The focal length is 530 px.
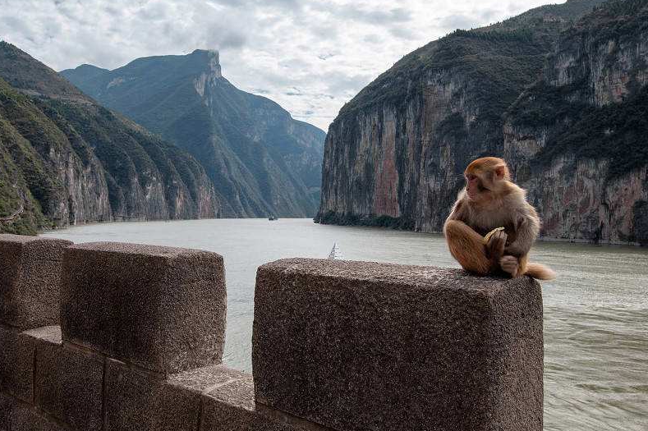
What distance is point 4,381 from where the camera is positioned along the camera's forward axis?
321 cm

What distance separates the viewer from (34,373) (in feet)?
9.73

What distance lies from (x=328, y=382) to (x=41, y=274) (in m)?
2.29

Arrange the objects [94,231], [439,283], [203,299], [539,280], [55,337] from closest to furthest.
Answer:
1. [439,283]
2. [539,280]
3. [203,299]
4. [55,337]
5. [94,231]

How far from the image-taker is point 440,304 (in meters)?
1.40

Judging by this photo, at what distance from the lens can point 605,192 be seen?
6896 cm

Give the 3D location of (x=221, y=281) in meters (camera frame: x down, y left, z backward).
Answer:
(0.30, 0.47, -2.40)

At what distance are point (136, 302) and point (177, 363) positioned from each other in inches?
12.5

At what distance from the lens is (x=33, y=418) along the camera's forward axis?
296cm

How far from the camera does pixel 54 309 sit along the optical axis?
3.24m

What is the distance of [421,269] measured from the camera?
1.58 m

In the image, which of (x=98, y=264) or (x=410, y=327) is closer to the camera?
(x=410, y=327)

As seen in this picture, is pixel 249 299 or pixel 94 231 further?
pixel 94 231

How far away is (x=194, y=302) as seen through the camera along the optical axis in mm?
2279

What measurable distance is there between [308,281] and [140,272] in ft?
3.05

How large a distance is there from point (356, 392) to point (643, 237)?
71379 mm

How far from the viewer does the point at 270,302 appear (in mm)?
1831

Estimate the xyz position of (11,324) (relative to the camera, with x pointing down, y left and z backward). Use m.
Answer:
(0.66, 1.90, -3.16)

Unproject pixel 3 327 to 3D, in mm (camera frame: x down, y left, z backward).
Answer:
(697, 1985, -3221)

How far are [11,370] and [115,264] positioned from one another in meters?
1.39

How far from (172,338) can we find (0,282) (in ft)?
5.45

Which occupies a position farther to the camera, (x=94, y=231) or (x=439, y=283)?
(x=94, y=231)

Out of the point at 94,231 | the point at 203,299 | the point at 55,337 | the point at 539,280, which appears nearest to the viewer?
the point at 539,280
